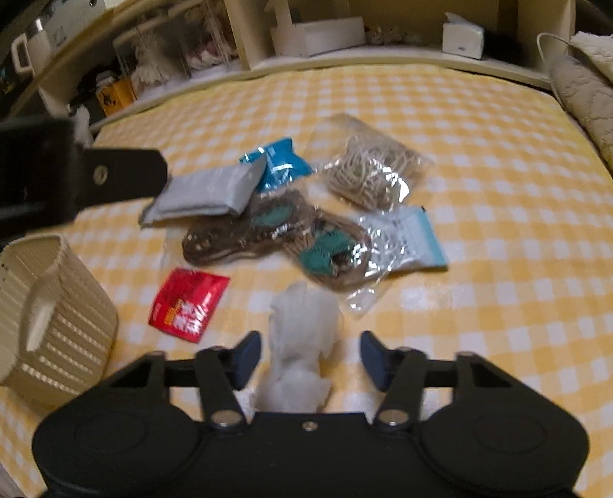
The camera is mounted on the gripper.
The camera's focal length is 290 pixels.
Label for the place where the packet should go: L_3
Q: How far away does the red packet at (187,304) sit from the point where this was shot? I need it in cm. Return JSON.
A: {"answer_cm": 22.2}
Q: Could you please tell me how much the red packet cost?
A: Sorry, the photo can't show that.
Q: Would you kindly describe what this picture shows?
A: A black gripper is over a yellow and white checked surface holding several small packets, clear bags and a soft white object, with a woven-look basket at the left and shelves behind.
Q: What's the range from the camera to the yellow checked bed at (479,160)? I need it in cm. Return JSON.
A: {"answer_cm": 26.3}
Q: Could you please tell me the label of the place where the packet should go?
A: The packet should go to the place labelled L_3.
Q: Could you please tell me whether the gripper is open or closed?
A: It is open.
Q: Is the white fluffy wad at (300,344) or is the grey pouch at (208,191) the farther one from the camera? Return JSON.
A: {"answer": "grey pouch"}
